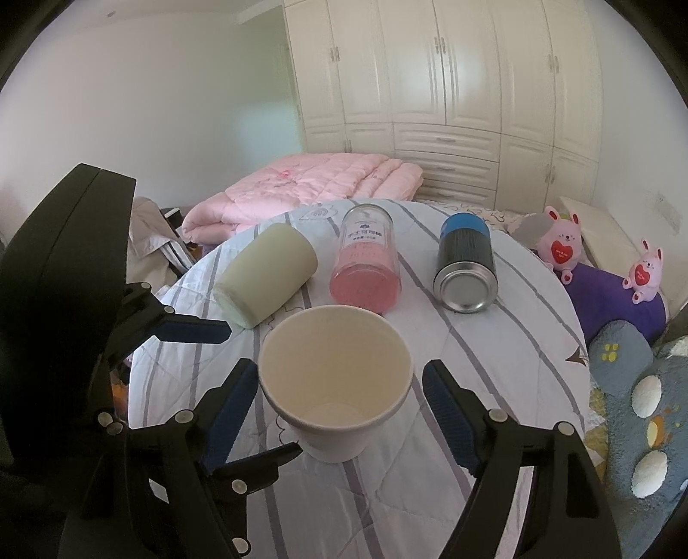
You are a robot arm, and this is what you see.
(1) What's the z-distance of the spot at pixel (274, 119) from the camera in centimeters?
Solution: Close to 247.1 cm.
(2) What's the z-distance of the spot at pixel (395, 474) from the camera in centimeters?
Solution: Close to 14.4 cm.
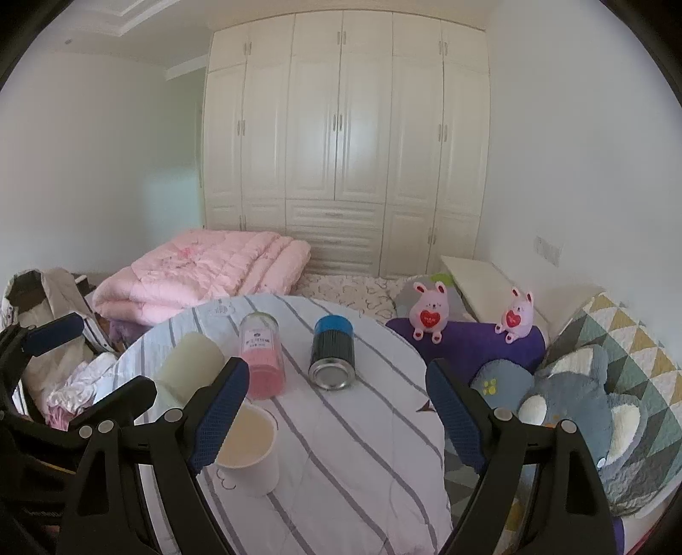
(3) What's the z-distance of the spot at pixel (278, 271) from the camera in centimeters?
Solution: Close to 129.4 cm.
(4) What's the z-distance of the spot at pixel (177, 210) from the camera in centimeters?
Solution: Close to 255.7 cm.
